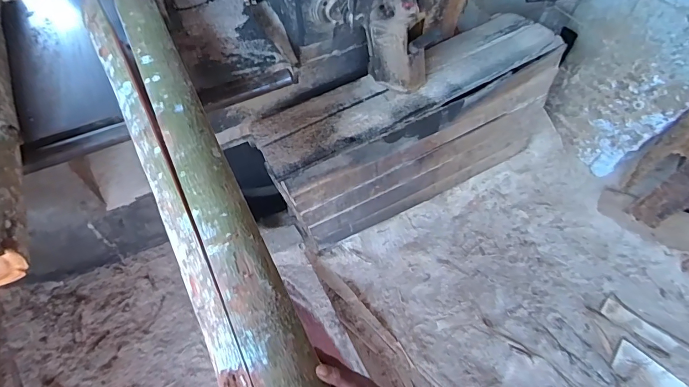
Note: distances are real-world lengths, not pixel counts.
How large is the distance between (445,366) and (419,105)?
1.00m

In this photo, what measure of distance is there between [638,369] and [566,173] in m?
0.83

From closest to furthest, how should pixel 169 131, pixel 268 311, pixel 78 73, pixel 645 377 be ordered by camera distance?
pixel 268 311, pixel 169 131, pixel 78 73, pixel 645 377

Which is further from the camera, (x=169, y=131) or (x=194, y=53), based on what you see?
(x=194, y=53)

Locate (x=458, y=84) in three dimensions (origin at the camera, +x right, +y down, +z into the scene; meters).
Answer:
(0.382, -0.367, 1.294)

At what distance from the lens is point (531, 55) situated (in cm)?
133.1

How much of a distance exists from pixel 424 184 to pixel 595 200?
763mm

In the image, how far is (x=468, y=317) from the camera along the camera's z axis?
1644mm

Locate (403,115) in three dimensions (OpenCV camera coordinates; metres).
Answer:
(0.190, -0.252, 1.242)

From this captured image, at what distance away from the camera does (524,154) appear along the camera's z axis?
6.196ft

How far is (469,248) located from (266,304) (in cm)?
142.2

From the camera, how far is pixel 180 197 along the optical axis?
2.281 ft

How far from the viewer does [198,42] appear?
1112 millimetres

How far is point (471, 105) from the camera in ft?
4.32

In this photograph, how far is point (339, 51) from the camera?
135.0cm

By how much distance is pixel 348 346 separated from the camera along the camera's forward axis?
1.44m

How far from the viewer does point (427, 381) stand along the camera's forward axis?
1506 mm

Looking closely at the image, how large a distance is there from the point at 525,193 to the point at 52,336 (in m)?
1.99

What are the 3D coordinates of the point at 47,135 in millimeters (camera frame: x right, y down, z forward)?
(-725, -142, 935)

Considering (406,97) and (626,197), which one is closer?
(406,97)

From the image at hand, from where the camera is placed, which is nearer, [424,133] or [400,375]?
[424,133]

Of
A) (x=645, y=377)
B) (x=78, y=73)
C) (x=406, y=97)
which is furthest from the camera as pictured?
(x=645, y=377)

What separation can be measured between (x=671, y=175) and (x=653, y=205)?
15.4 cm
